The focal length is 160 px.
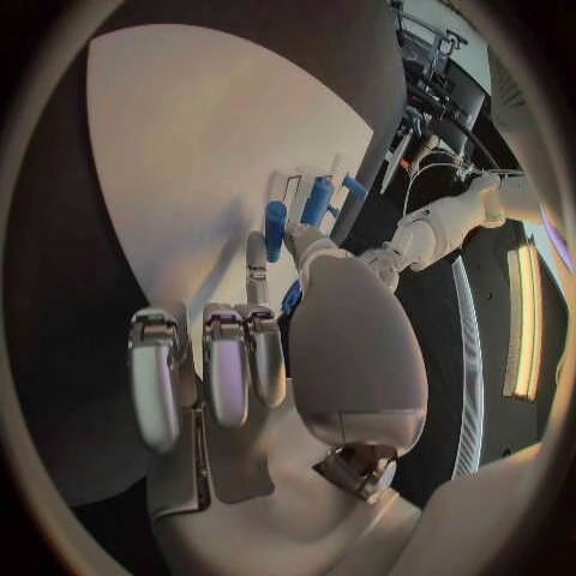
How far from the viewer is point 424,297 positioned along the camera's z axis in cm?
124.4

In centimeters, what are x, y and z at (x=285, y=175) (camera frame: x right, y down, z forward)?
(0.1, -7.4, 12.0)

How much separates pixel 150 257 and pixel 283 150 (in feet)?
0.37

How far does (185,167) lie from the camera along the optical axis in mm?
63

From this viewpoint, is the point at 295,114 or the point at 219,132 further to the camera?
the point at 295,114

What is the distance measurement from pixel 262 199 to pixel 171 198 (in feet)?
0.26

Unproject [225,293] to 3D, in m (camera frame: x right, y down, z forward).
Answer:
(-0.063, 0.005, 0.163)

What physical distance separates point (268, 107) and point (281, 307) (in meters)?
0.34

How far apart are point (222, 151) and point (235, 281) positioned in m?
0.11

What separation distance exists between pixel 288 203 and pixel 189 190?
0.10 metres

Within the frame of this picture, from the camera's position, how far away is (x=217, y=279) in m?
0.14

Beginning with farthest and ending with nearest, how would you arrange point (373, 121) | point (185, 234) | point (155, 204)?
point (373, 121) > point (185, 234) > point (155, 204)

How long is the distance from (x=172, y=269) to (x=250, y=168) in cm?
7.6

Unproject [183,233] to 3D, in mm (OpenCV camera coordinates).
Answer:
(-62, -26, 84)

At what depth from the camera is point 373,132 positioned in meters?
0.25

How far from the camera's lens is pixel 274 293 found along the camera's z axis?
0.30 meters

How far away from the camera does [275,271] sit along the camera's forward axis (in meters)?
0.25

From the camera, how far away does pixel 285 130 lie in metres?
0.10

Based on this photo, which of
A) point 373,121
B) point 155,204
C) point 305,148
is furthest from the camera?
point 373,121

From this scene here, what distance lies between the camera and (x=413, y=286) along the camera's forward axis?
1.26 m

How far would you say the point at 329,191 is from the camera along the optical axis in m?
0.14

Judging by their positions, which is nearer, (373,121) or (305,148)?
(305,148)

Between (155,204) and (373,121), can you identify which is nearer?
(155,204)
